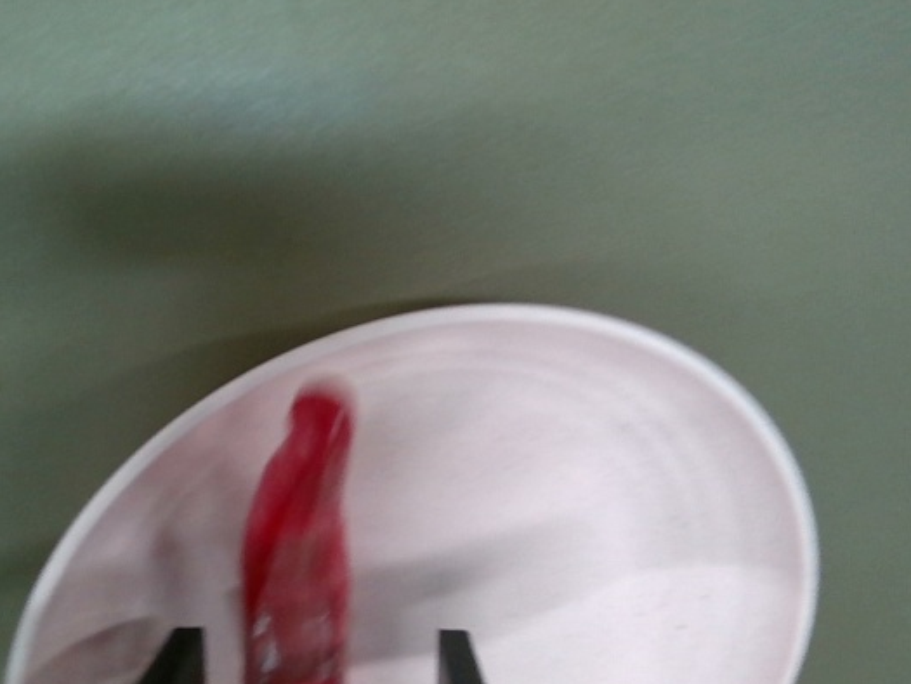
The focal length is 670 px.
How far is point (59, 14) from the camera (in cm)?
12.3
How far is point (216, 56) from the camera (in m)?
0.13
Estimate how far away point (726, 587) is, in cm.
18.7
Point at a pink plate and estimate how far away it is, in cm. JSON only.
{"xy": [583, 523], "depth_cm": 17.9}
